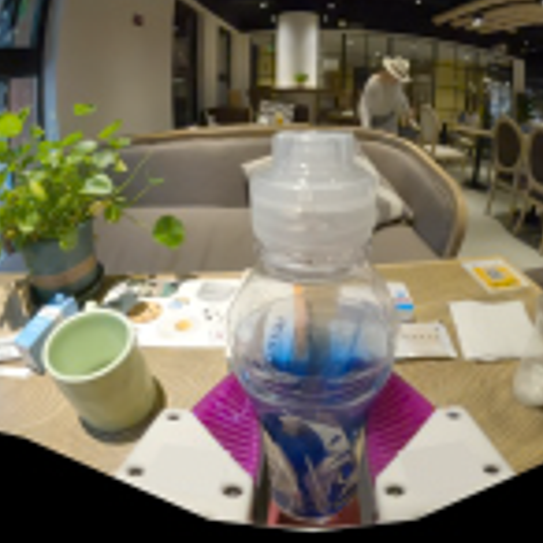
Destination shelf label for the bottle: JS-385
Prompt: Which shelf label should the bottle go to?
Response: The bottle should go to the shelf labelled JS-385.

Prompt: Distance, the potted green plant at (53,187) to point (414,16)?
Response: 6464 millimeters

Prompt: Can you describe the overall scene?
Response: This looks like a café or restaurant, with a table in front of a curved, cushioned bench. A clear bottle is held by the gripper, and a green cup, a leafy plant and some papers are on the table. In the background, a person in a light hat stands near other tables and chairs.

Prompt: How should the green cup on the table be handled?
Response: Keep it upright and grip gently

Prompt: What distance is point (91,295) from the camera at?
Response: 448 millimeters

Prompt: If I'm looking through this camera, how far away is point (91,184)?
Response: 349 millimeters

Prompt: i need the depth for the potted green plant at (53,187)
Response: 347 millimeters

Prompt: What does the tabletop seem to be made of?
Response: Wood or wood-look material

